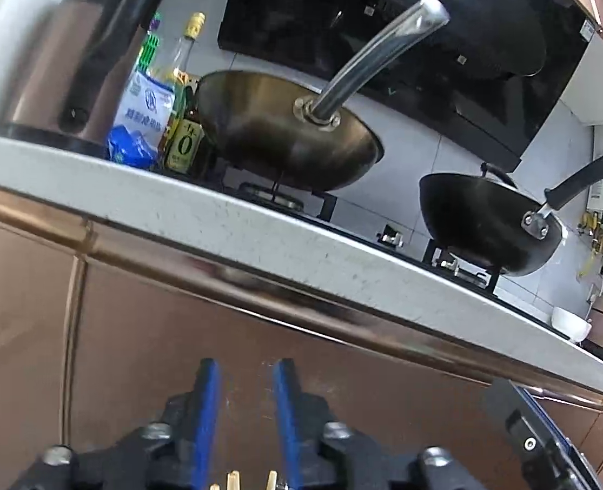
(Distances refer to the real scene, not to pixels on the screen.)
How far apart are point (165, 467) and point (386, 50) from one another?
1.087 feet

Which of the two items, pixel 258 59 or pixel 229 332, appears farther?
pixel 258 59

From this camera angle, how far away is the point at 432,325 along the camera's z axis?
27.8cm

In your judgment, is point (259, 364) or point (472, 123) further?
point (472, 123)

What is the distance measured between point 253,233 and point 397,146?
28.59 inches

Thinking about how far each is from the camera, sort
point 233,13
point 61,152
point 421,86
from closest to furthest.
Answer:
point 61,152, point 233,13, point 421,86

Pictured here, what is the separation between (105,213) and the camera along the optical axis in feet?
0.76

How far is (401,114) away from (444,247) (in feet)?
1.40

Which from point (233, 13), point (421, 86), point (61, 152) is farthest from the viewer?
point (421, 86)

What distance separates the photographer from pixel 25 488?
0.04m

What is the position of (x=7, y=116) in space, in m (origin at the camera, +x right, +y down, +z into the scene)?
(-0.328, -0.166, 0.251)

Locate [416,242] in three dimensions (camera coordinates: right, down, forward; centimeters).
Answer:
(32.4, -1.4, 89.5)

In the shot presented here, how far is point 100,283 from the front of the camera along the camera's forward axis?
0.24 m

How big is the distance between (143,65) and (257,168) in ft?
0.84

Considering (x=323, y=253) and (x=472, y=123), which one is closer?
(x=323, y=253)

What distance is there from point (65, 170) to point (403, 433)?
1.358 ft

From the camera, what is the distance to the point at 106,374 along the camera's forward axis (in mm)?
254

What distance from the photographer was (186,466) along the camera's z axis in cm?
6.3

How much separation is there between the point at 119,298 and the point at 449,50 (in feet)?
2.69

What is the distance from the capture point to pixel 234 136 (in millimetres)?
472

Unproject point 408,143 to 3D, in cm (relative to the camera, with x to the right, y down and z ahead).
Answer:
(29.9, -28.2, 85.7)

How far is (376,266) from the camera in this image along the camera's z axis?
10.36 inches

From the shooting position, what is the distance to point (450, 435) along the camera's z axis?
0.31 meters
